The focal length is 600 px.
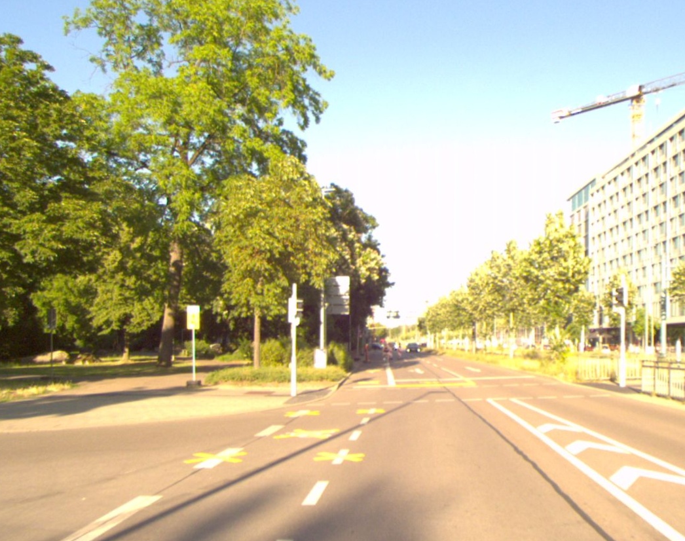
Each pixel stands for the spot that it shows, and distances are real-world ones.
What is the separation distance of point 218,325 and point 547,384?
47.6 m

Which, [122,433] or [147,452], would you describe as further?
[122,433]

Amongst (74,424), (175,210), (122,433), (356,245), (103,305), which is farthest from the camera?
(103,305)

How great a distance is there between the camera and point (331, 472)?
7.47 meters

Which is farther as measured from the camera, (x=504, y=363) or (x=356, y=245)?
(x=356, y=245)

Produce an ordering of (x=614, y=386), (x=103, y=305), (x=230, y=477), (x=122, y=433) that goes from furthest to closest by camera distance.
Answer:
(x=103, y=305) > (x=614, y=386) > (x=122, y=433) > (x=230, y=477)

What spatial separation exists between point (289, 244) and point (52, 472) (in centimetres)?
1664

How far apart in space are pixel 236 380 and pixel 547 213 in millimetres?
15929

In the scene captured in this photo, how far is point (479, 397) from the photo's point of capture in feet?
55.0

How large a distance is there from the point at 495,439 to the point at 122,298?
127 ft

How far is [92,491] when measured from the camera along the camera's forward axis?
6942mm

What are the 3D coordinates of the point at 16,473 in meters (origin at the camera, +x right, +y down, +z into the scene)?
(-4.29, 2.74, 8.18)

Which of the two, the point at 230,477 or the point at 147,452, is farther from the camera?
the point at 147,452

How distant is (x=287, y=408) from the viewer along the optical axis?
51.7 ft

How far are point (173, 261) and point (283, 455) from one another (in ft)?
89.2

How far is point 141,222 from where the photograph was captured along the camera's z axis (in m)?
29.4

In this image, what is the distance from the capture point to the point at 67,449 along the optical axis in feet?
32.6

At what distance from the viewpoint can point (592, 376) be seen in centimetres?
2042

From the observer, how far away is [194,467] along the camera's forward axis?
803 centimetres

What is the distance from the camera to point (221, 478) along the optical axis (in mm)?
7345

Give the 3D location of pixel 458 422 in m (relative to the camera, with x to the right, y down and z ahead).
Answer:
(2.43, 3.09, 11.69)

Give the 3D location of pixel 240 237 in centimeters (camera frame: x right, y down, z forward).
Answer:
(-381, -119, 2436)

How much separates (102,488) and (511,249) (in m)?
32.7
